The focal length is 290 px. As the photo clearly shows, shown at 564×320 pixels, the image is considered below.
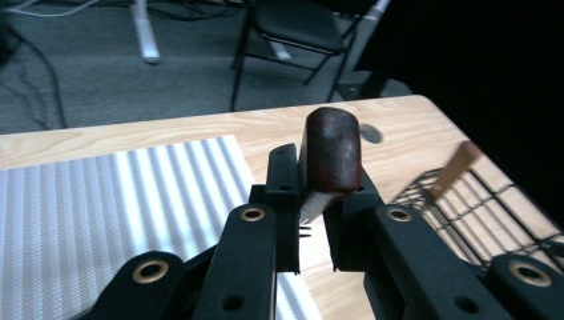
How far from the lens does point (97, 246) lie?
0.908 ft

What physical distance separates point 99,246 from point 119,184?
71 millimetres

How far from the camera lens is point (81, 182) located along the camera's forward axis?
1.021 feet

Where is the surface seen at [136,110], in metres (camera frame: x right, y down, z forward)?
(-0.595, -0.205, 1.174)

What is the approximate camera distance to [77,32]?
1.374 metres

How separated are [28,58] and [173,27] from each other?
27.50 inches

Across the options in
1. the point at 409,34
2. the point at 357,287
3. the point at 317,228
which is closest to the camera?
the point at 357,287

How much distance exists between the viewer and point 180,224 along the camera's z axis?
313 millimetres

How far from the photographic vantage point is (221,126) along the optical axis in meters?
0.423

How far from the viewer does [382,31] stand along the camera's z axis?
57.15 inches

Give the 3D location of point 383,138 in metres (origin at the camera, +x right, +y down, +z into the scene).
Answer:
(0.184, -0.040, 0.523)

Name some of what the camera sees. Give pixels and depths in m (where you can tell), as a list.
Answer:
- grey striped mat [112,214]: 0.299 m
- light wooden table [405,126]: 0.566 m
- rack [479,200]

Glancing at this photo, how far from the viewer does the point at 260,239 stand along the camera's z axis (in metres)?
0.064

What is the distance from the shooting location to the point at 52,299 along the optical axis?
0.795 feet

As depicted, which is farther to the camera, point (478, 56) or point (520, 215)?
point (478, 56)

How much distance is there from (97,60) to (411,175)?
140.8 centimetres

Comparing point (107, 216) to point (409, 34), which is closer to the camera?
point (107, 216)

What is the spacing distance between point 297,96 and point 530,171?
100.9cm
